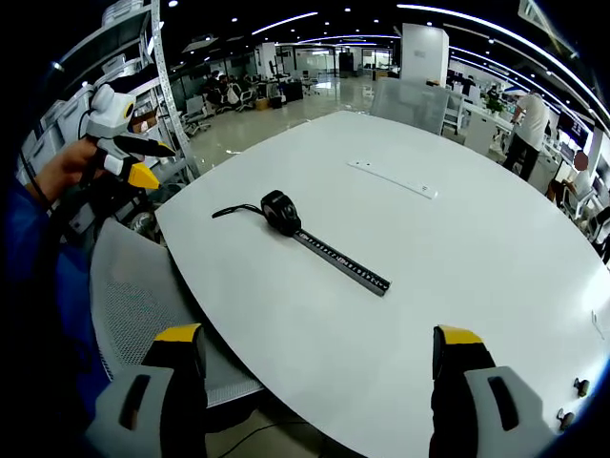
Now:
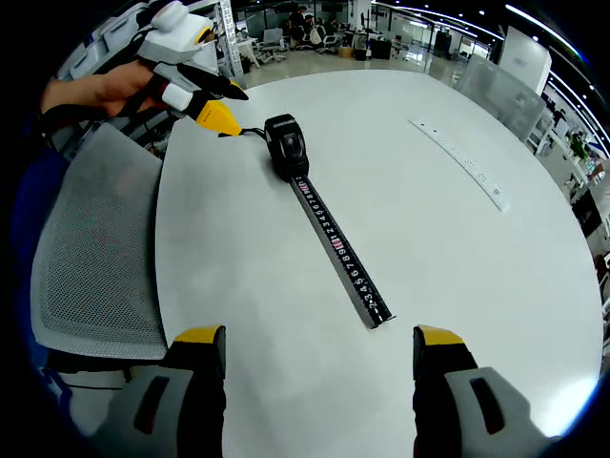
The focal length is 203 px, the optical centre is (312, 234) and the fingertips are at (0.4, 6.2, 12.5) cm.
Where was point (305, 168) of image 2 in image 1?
[299, 223]
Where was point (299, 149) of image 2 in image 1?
[294, 213]
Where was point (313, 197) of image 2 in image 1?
[312, 240]
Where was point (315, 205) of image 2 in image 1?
[317, 244]
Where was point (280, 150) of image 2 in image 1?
[283, 217]
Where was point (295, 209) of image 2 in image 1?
[305, 251]
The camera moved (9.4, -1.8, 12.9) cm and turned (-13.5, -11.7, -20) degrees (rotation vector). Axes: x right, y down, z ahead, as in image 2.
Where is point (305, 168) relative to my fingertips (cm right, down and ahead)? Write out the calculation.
Same point in image 1: (299, 223)
Lens distortion: small
With the camera's turn undone = (299, 223) rotated by (13.5, 11.7, 20) degrees = (354, 177)
Parallax in x = 354 - 305 = 49 px
Pixels from centre = 354 - 312 = 42 px
Depth = (focal length · move right - pixels from centre · move ahead) / parallax = (203 · 9.4 - 42 · 12.9) / 49 = (1908.2 - 541.8) / 49 = 1366.4 / 49 = 27.9 cm
Right of the camera ≈ -1.1 cm
Down from the camera ≈ -9.4 cm
From the fingertips = (right, down, depth) - fingertips = (-1.1, -9.4, 27.9) - (0.4, 6.2, 12.5) = (-1.5, -15.6, 15.4) cm
Between the fingers? no
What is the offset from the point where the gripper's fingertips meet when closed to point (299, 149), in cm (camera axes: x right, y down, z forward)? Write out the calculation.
Same point in image 1: (294, 213)
Lens distortion: small
With the camera's turn undone = (294, 213) rotated by (13.5, 11.7, 20) degrees = (353, 165)
Parallax in x = 353 - 299 = 54 px
Pixels from centre = 353 - 312 = 41 px
Depth = (focal length · move right - pixels from centre · move ahead) / parallax = (203 · 9.4 - 41 · 12.9) / 54 = (1908.2 - 528.9) / 54 = 1379.3 / 54 = 25.5 cm
Right of the camera ≈ -1.8 cm
Down from the camera ≈ -11.4 cm
From the fingertips = (right, down, depth) - fingertips = (-1.8, -11.4, 25.5) - (0.4, 6.2, 12.5) = (-2.2, -17.6, 13.0) cm
Between the fingers? no
